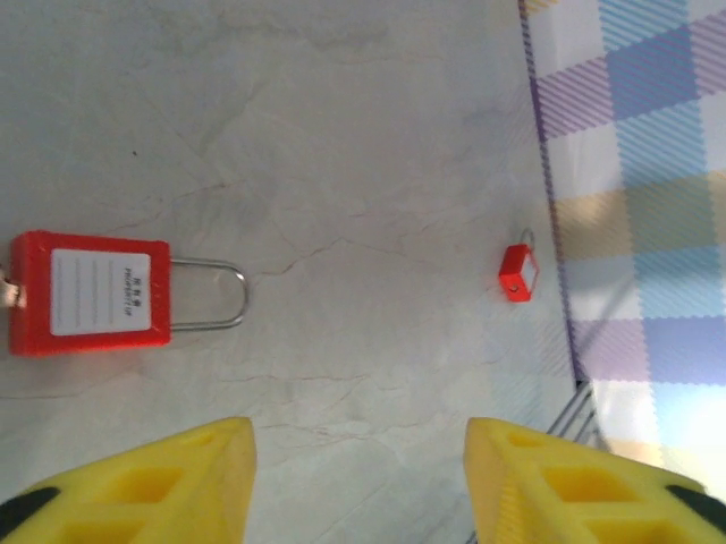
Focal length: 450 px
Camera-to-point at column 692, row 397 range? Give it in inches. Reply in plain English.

The point at column 692, row 397 sits about 22.3 in away.

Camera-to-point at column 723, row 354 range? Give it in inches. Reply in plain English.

The point at column 723, row 354 sits about 21.2 in away.

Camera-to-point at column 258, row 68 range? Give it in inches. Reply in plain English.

The point at column 258, row 68 sits about 9.1 in away.

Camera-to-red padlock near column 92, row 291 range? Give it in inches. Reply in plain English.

The red padlock near column 92, row 291 sits about 5.7 in away.

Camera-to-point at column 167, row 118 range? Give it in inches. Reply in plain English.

The point at column 167, row 118 sits about 7.5 in away.

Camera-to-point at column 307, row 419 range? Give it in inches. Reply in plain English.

The point at column 307, row 419 sits about 9.2 in away.

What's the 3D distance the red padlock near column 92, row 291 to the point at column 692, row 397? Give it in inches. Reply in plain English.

Straight line: 26.9 in.

